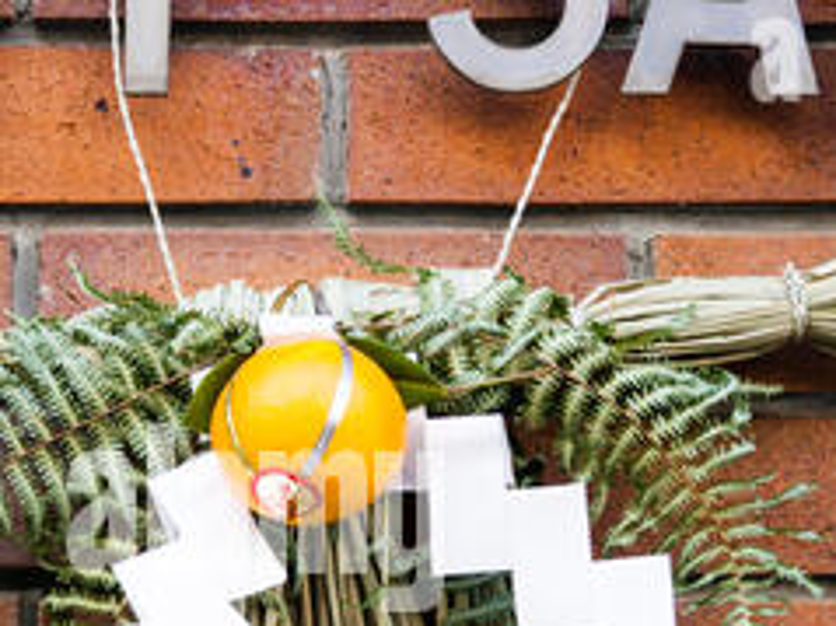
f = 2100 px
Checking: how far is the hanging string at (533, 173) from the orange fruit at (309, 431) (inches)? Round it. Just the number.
8

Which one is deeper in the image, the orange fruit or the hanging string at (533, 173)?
hanging string

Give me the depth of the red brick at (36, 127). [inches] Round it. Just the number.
35

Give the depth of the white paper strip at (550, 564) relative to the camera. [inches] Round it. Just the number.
31

